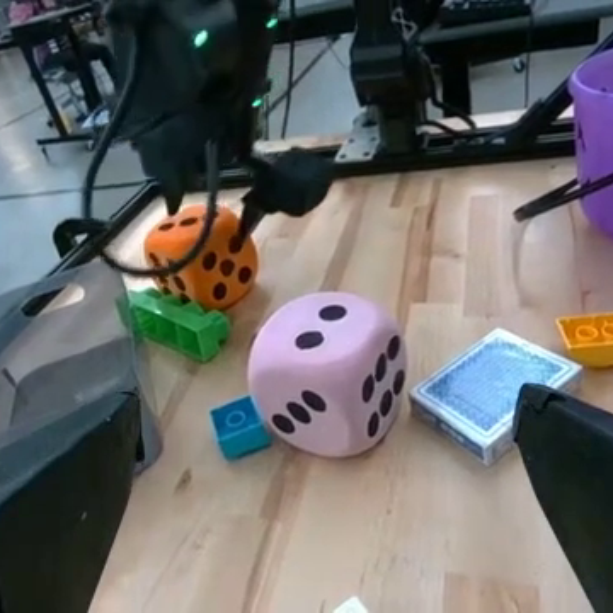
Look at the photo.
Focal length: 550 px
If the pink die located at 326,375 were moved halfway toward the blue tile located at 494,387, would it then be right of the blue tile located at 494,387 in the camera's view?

no

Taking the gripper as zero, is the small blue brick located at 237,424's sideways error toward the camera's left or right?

left

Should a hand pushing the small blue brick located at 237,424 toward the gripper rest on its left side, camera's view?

yes

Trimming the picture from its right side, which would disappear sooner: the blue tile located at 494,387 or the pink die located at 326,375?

the blue tile

